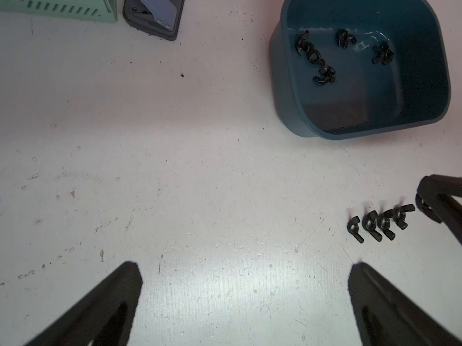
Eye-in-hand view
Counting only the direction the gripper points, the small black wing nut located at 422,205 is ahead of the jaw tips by 11.8 cm.
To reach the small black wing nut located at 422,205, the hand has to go right.
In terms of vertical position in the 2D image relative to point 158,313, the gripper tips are further up.
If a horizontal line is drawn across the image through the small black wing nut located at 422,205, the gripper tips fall below it.
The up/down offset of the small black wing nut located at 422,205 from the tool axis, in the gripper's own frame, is 6.4 cm down.
